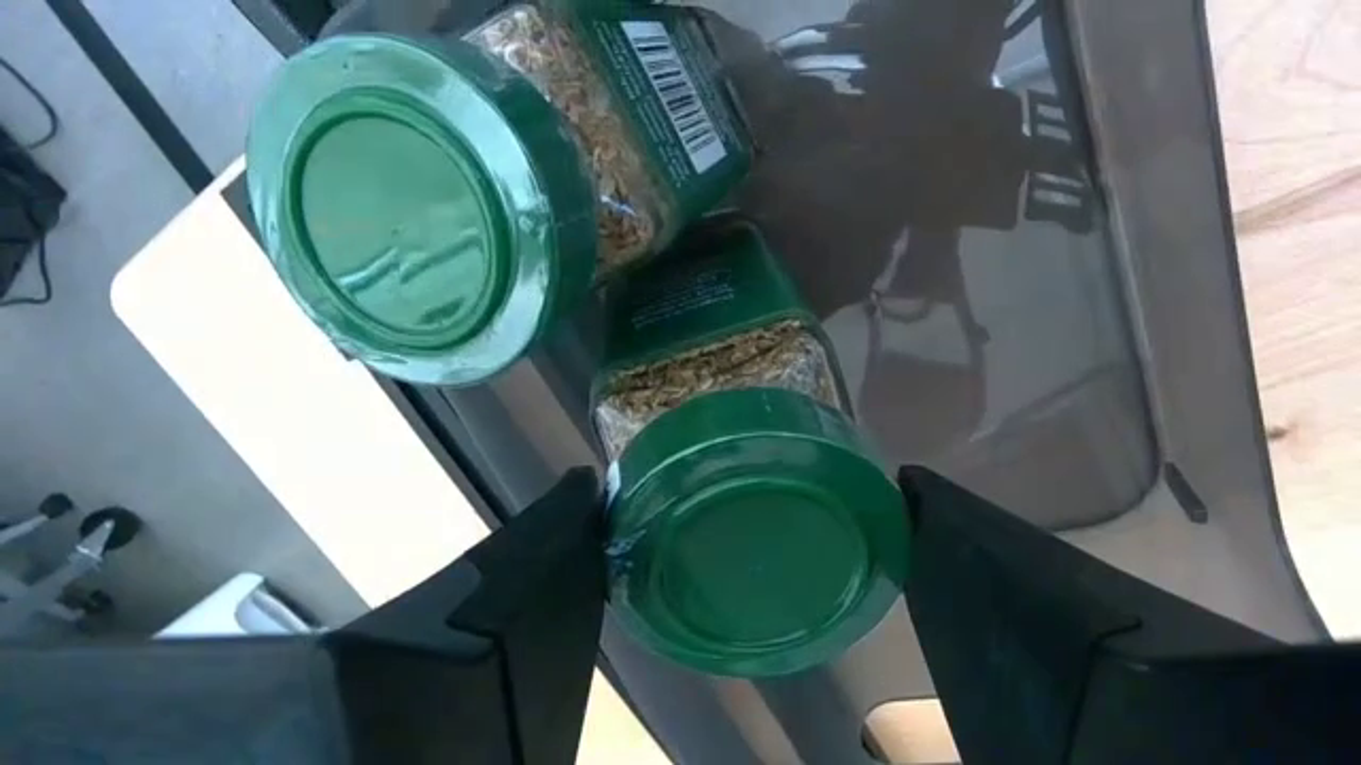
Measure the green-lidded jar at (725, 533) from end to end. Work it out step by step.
Actual size ≈ 4.0 cm
Edges: (609, 533), (909, 533)
Size in the image = 909 − 609 = 300 px
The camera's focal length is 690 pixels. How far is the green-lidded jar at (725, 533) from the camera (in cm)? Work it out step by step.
Distance = focal length × actual size / size in the image = 690 × 4.0 / 300 = 9.2 cm
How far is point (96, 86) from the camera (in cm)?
124.1
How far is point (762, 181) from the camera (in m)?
0.180
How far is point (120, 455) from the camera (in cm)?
173.5
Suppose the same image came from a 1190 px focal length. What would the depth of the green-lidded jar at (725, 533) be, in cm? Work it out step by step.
Distance = focal length × actual size / size in the image = 1190 × 4.0 / 300 = 15.9 cm
